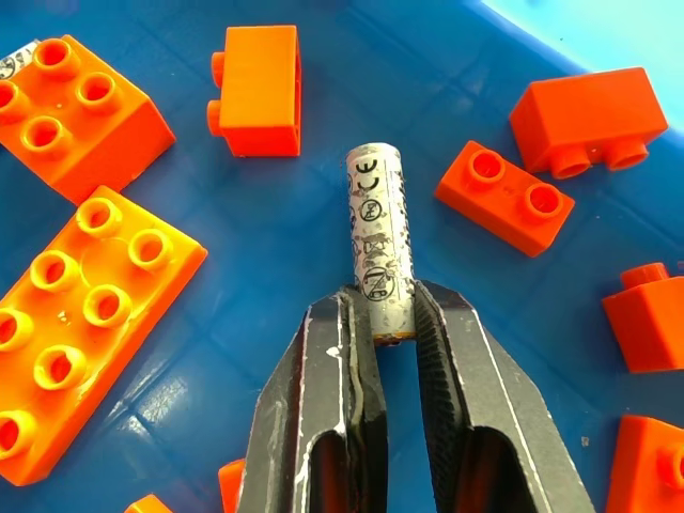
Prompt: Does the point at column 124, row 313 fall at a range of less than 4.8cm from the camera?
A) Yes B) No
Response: B

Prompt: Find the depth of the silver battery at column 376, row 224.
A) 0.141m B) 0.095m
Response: B

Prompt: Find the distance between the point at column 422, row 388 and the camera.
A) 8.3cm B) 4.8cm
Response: A

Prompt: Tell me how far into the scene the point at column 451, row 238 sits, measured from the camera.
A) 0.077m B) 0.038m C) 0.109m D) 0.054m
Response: C

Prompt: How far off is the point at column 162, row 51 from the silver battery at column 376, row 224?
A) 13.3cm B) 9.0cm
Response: B

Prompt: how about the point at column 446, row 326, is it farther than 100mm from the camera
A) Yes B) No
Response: B

